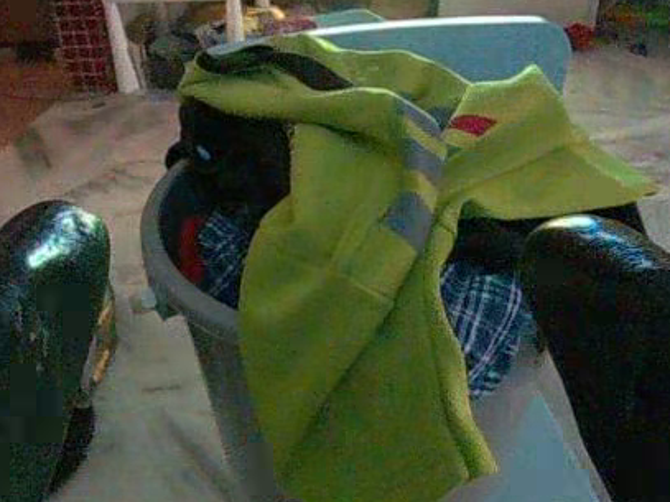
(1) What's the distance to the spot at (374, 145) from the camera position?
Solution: About 14.6 inches.
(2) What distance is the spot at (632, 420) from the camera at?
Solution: About 3.1 inches.
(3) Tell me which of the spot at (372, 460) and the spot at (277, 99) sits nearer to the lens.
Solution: The spot at (372, 460).
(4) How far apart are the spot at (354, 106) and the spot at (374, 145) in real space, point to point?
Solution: About 1.1 inches.
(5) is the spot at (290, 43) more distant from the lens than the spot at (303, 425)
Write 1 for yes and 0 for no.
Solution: 1
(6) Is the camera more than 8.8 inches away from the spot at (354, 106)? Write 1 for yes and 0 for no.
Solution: 1
